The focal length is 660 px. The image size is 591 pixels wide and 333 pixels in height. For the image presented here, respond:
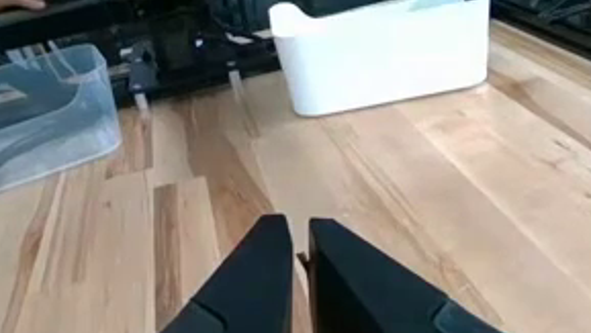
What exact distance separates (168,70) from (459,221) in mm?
428

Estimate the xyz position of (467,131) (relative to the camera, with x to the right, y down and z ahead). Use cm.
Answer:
(13.4, -2.8, 53.5)

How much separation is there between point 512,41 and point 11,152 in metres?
0.51

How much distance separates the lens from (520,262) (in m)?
0.38

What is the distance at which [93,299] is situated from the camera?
41.7 centimetres

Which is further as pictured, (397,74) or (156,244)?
(397,74)

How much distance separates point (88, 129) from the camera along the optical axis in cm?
61.5

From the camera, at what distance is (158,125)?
2.195 ft

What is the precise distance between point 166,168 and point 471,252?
27.8cm

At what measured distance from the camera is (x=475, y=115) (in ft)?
1.84

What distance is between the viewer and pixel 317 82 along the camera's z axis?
1.944 feet

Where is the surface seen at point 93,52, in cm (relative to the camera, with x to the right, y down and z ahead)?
(-21.6, -12.2, 68.6)

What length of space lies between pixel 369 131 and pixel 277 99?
0.461ft

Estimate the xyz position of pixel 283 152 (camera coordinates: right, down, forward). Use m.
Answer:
(-0.011, -0.013, 0.559)

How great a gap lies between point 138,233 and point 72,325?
0.10 metres

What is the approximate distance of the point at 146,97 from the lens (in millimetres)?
724

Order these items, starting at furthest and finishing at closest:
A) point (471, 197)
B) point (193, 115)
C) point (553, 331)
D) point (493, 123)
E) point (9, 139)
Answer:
point (193, 115), point (9, 139), point (493, 123), point (471, 197), point (553, 331)

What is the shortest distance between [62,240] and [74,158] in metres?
0.14

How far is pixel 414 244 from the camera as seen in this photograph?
1.355 ft

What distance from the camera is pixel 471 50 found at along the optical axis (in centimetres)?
59.0

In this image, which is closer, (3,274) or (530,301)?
(530,301)

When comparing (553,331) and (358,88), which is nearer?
(553,331)

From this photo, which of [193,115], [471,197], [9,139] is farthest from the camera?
[193,115]
